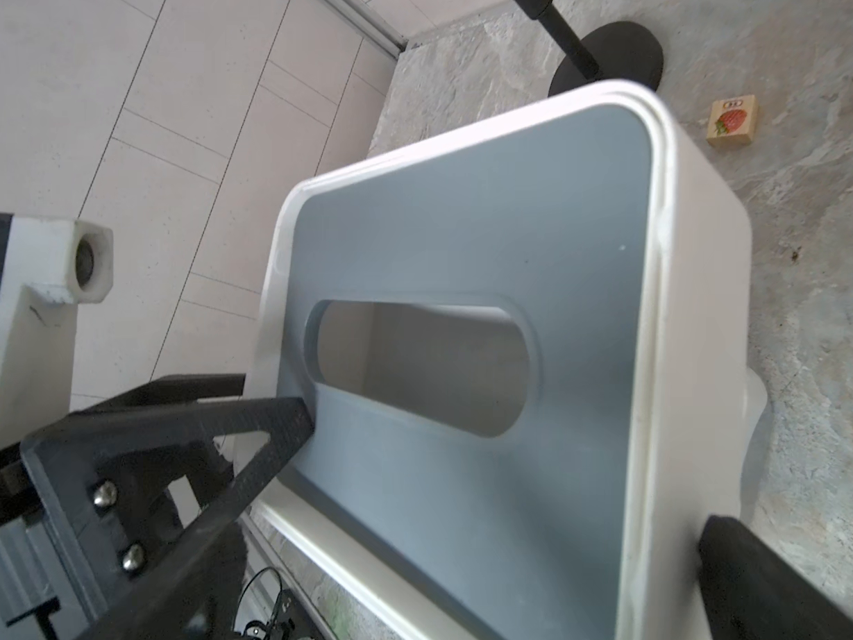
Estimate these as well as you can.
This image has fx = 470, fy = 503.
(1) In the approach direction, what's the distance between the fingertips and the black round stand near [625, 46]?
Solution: 0.419 metres
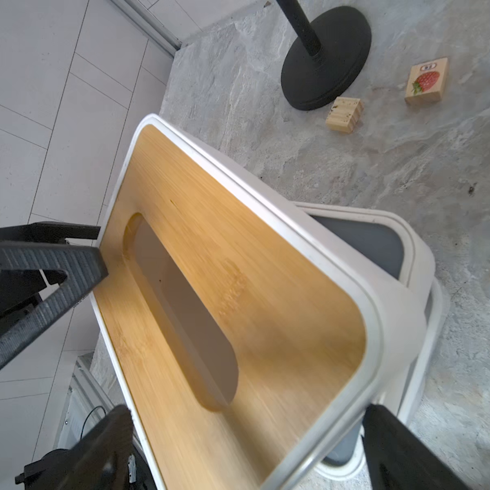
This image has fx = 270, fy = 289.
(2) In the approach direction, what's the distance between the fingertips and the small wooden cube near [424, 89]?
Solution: 0.238 metres
